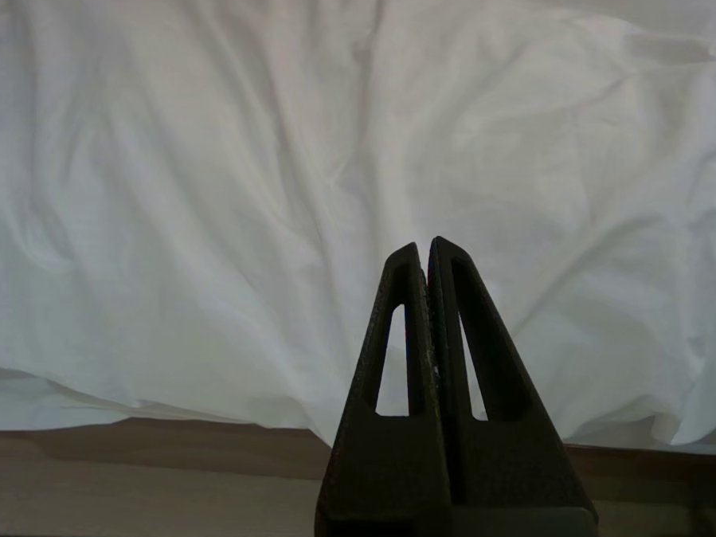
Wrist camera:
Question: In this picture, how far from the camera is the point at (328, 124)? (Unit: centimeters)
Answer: 41.7 cm

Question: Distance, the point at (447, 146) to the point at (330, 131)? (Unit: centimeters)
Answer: 9.3 cm

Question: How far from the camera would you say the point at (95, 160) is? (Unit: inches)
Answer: 16.2 in

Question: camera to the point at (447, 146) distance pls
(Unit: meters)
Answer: 0.388 m

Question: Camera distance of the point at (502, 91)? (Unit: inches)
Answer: 16.2 in

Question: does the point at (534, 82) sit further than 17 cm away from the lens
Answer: yes

